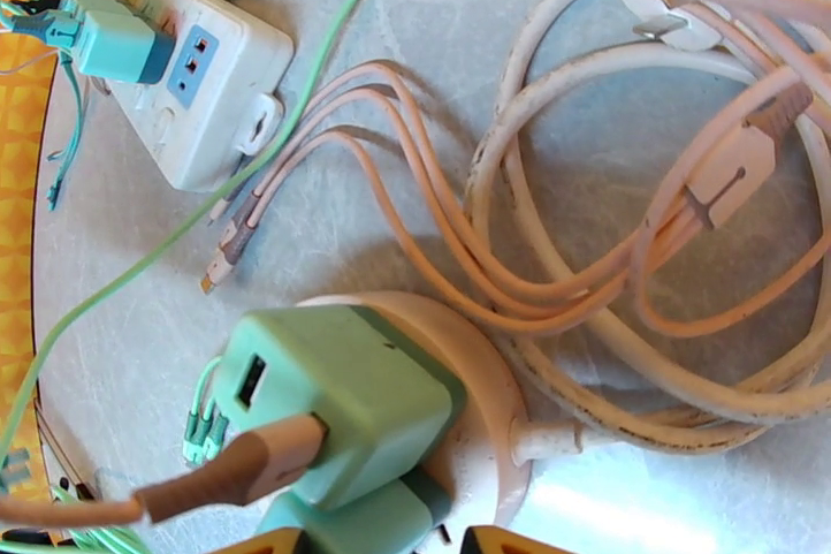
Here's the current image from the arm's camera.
To reach the power strip at pixel column 212, row 112, which vertical direction in the picture must the plug at pixel column 340, row 364 travel?
Answer:
up
Pretend the robot grabs the power strip at pixel column 212, row 112 and brings it to the plug at pixel column 340, row 364. Does the gripper carry it left or right in the frame?
Answer:
right
Is the plug at pixel column 340, row 364 farther from the camera or closer to it than the power strip at pixel column 212, row 112?
Answer:
closer
